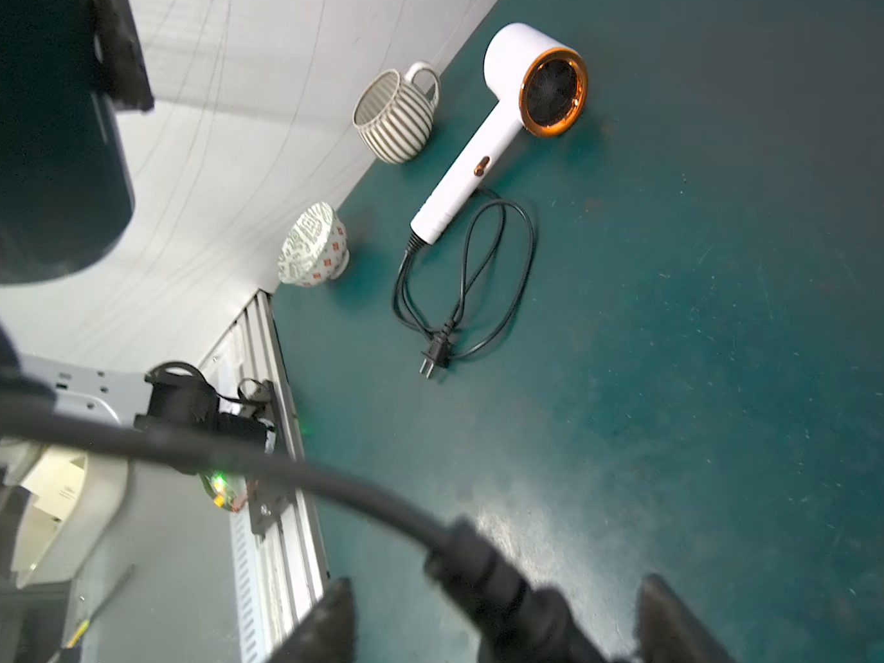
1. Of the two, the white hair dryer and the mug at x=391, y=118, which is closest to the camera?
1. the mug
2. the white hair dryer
2
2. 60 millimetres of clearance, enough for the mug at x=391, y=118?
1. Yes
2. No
2
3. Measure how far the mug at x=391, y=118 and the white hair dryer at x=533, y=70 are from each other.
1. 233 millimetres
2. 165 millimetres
1
